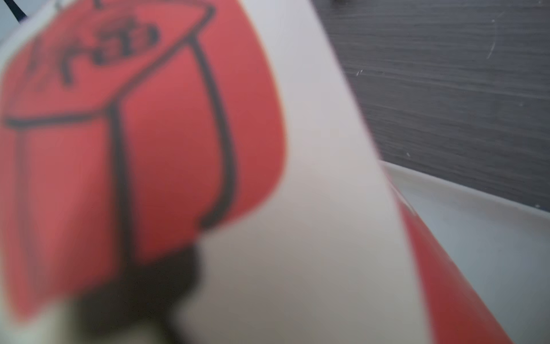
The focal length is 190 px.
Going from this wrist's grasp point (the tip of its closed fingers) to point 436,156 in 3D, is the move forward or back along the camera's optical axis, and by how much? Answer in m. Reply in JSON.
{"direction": "forward", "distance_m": 0.036}

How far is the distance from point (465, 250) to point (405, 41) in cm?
14.8

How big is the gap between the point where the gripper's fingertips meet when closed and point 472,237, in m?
0.13

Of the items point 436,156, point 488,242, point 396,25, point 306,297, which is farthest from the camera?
point 396,25

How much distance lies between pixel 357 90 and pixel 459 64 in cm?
6.6

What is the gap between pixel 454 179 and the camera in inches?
4.88

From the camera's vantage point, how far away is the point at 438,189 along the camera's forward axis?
12.3 centimetres

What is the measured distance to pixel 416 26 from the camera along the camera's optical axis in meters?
0.15

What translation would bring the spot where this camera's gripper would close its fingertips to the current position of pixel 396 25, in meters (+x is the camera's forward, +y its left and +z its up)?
(0.066, -0.113, 0.166)

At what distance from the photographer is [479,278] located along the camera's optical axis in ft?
0.35

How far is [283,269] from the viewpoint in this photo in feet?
0.15

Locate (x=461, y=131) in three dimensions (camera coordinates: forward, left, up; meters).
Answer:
(0.129, -0.133, 0.026)

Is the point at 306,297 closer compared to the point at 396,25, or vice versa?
the point at 306,297

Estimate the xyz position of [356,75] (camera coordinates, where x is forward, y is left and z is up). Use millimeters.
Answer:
(164, -80, 79)

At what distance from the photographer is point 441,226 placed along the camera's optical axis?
0.12 metres

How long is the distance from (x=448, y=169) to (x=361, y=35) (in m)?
0.12

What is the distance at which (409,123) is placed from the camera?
14.1cm

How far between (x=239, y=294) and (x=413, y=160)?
0.14 meters

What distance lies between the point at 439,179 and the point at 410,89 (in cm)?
6.8

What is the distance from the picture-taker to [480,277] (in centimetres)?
10.8

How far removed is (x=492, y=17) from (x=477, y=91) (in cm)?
5.4

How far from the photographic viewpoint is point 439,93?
0.14 metres

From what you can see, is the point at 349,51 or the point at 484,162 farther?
the point at 349,51

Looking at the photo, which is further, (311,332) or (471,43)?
(471,43)

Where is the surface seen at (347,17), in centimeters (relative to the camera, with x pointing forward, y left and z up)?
(18.0, -7.9, 13.7)

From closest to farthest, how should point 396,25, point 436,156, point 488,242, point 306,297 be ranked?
point 306,297 → point 488,242 → point 436,156 → point 396,25
